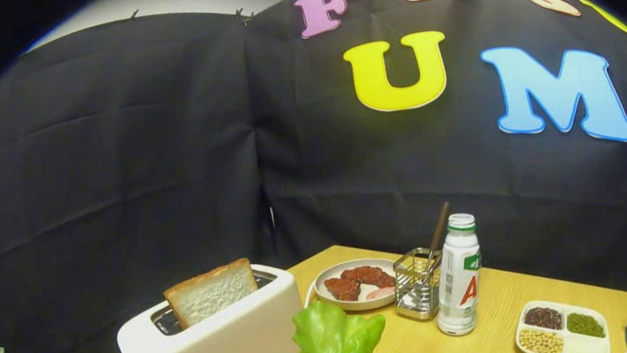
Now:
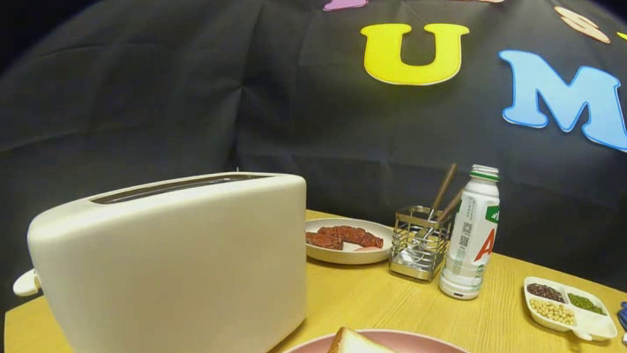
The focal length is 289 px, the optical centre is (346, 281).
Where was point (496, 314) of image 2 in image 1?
[485, 348]
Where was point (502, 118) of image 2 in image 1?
[499, 129]
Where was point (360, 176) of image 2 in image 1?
[378, 208]
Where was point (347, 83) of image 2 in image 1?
[347, 116]
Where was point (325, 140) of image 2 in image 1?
[341, 177]
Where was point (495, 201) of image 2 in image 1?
[473, 248]
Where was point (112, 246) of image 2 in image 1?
out of view
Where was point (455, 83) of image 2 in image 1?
[446, 98]
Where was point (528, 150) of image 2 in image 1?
[530, 160]
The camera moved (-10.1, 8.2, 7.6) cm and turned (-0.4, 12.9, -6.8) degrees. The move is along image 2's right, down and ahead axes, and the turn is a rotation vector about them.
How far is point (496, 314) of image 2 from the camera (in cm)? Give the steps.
Match in image 1: (485, 348)
Lens distortion: too large to triangulate
Estimated depth ≈ 35.6 cm
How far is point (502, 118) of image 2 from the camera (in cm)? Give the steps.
Match in image 1: (499, 129)
Lens distortion: too large to triangulate
Estimated depth ≈ 52.3 cm
